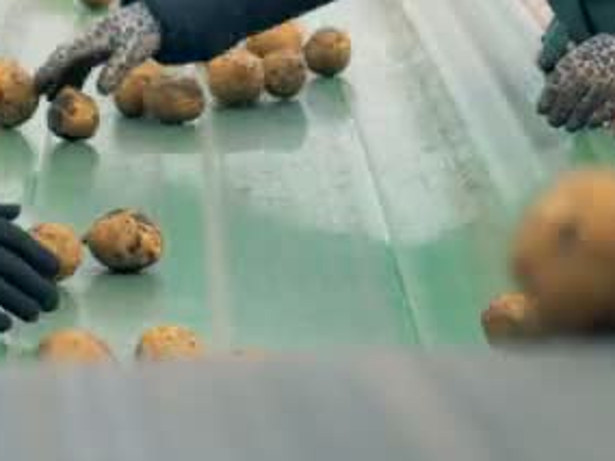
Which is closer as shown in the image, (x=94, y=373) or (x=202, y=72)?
(x=94, y=373)

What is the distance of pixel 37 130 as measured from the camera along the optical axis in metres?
2.61

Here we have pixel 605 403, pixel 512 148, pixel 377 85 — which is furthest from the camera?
pixel 377 85

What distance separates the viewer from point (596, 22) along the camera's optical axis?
2528 mm

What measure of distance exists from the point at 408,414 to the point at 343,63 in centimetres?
229

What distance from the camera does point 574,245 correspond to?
765 mm

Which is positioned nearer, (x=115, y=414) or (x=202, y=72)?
(x=115, y=414)

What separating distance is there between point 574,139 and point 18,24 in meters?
1.34

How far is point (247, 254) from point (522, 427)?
1.59 metres

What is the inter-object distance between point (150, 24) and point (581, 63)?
74 cm

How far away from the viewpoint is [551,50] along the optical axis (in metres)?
2.71

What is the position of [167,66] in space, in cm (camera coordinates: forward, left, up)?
(278, 25, 29)

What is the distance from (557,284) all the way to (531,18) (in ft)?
7.55

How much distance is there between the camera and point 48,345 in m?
1.85

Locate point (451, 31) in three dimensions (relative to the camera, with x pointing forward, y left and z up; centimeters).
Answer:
(311, -28, 39)

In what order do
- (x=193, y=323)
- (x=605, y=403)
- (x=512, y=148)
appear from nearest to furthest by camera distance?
(x=605, y=403) < (x=193, y=323) < (x=512, y=148)

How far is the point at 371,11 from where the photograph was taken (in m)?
3.33

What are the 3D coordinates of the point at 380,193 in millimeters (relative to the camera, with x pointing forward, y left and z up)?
(2412, -110, 56)

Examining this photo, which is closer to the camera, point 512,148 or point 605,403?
point 605,403

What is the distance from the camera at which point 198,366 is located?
0.67 metres

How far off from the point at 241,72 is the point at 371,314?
2.66 feet

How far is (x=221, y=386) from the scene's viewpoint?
664 mm

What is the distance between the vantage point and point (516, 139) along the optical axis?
2455 millimetres
